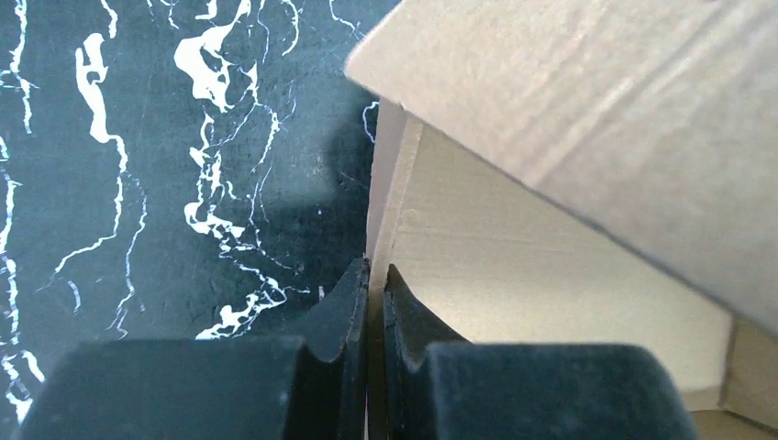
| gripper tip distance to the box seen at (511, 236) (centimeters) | 8.4 |
